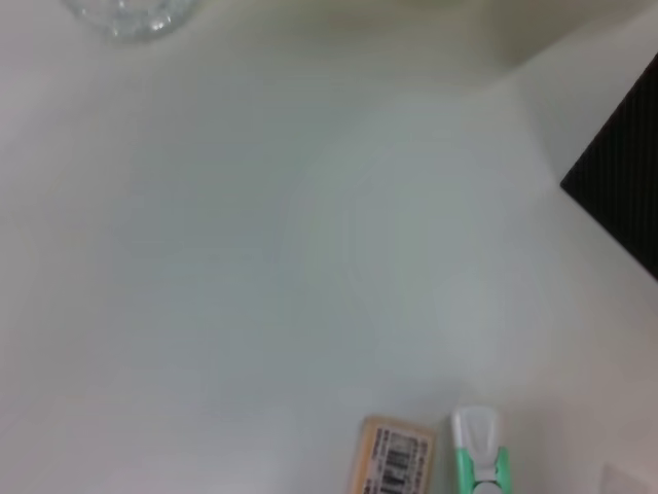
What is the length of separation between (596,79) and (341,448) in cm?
17.2

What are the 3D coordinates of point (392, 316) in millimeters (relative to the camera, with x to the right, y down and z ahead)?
(19, 23, 214)

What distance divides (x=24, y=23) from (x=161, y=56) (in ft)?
0.197

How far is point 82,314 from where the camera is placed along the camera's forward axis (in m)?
0.214

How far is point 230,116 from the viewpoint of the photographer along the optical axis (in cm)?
24.2

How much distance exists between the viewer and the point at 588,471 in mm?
197

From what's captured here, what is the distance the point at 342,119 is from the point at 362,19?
4.8 centimetres

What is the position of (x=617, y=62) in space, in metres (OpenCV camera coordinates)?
(0.112, -0.074, 0.251)

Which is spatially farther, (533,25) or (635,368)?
(533,25)

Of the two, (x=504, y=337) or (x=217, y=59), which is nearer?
(x=504, y=337)

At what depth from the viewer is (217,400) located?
0.670 ft

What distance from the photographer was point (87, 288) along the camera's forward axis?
8.55 inches

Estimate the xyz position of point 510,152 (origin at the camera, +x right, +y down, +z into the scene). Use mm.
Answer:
(66, -36, 237)

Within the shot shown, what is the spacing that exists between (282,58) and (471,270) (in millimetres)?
113

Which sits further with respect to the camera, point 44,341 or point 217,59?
point 217,59

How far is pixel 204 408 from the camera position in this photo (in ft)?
0.668

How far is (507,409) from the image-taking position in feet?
0.669

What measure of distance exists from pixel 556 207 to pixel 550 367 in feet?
0.194

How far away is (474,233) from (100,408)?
14.0 centimetres

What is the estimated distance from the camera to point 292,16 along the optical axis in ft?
0.848

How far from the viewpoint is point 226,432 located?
0.659ft
